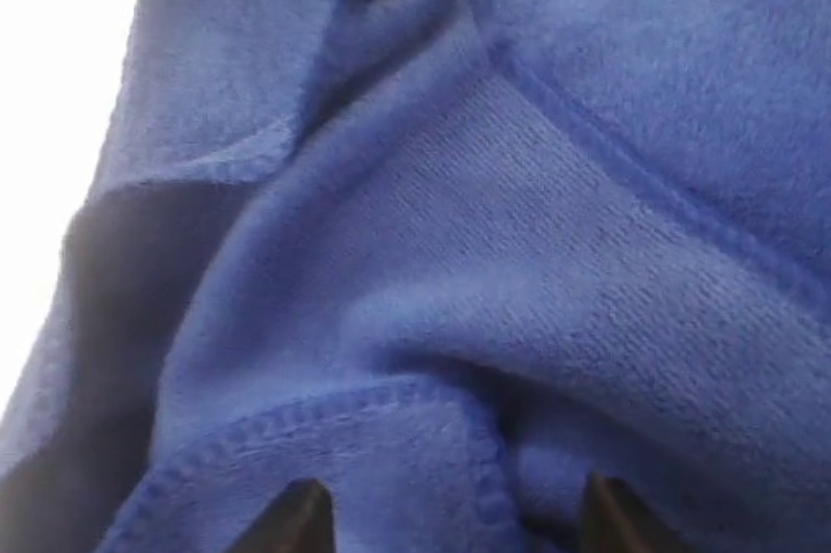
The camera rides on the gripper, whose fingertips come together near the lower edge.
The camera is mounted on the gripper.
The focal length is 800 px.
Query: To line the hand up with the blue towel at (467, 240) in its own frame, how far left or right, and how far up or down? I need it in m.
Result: You'd move 0.003 m to the right and 0.034 m up.
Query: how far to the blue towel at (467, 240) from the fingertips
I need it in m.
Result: Around 0.054 m, I'd say.
